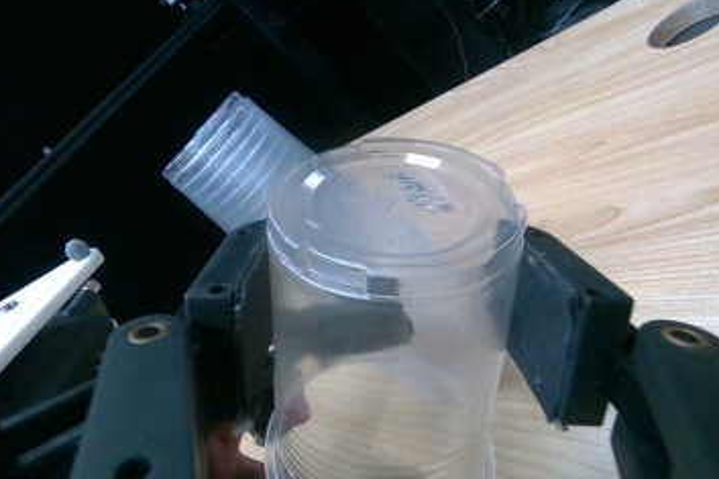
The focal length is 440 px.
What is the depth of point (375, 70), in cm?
148.6
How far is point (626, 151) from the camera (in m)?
0.262
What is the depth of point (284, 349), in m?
0.094
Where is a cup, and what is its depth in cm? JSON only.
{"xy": [398, 215], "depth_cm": 9.1}
